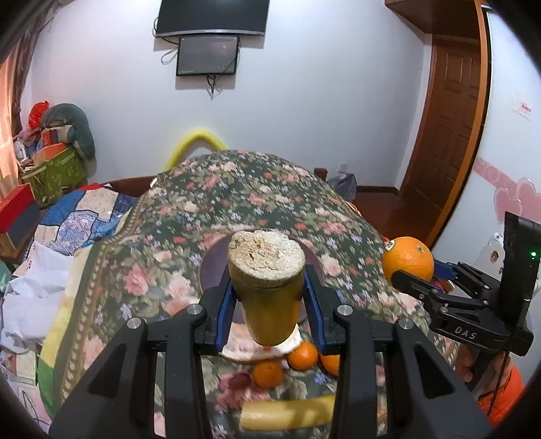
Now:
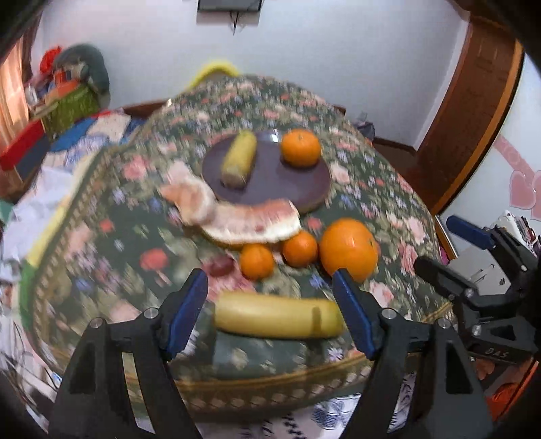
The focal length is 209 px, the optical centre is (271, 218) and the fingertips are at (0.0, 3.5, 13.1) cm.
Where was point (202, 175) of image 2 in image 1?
[201, 288]
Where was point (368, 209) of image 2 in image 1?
[360, 299]
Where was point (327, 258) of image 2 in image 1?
[327, 363]
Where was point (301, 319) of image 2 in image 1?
[311, 414]
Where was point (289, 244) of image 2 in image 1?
[293, 355]
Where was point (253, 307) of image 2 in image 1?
[272, 413]
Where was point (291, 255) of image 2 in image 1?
[296, 363]
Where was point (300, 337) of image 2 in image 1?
[312, 424]
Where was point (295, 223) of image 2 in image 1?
[296, 336]
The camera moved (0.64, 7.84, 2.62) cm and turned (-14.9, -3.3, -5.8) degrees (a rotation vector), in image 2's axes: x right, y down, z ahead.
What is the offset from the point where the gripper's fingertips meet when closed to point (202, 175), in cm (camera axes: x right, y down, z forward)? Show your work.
Match in image 1: (201, 288)
Lens distortion: too large to triangulate
Depth by eye ≈ 26.4 cm
Right of the camera ≈ -9.2 cm
Down from the camera ≈ -5.7 cm
Offset = (right, down, depth) − fingertips = (-9.2, -5.7, 26.4) − (0.0, 3.5, 13.1) = (-9.2, -9.2, 13.3) cm
Between the fingers? no
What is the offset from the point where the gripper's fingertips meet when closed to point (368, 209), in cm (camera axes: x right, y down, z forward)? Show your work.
Match in image 1: (360, 299)
Lens distortion: too large to triangulate
Depth by eye ≈ 29.0 cm
Right of the camera ≈ 14.6 cm
Down from the camera ≈ -1.2 cm
Offset = (right, down, depth) − fingertips = (14.6, -1.2, 29.0) − (0.0, 3.5, 13.1) = (14.6, -4.7, 15.9) cm
Between the fingers? no
